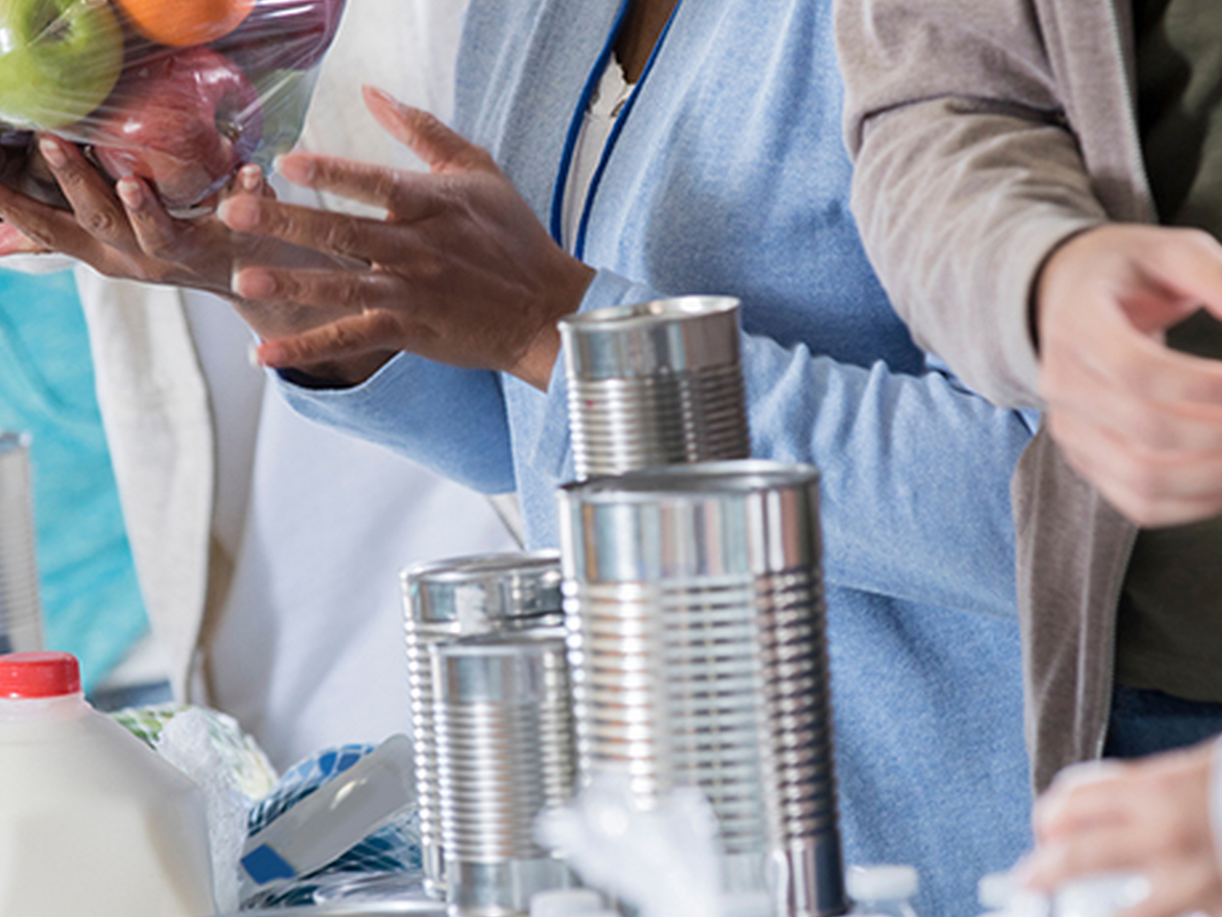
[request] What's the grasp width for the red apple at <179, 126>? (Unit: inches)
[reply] 3.1 inches
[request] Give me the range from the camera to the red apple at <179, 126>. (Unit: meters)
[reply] 1.674 meters
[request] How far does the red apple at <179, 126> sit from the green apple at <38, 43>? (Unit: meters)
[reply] 0.083 meters
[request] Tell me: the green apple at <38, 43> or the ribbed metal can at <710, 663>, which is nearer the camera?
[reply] the ribbed metal can
